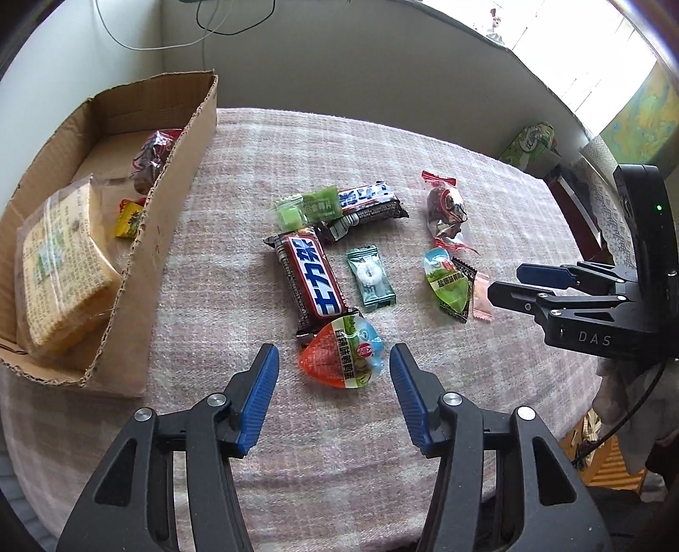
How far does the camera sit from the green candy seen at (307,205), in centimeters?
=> 18.0
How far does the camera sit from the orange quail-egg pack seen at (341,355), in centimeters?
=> 14.0
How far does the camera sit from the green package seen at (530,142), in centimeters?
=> 61.6
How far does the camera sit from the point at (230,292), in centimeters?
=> 15.8
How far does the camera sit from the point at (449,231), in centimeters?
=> 20.2
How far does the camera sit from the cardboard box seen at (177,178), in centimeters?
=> 13.6
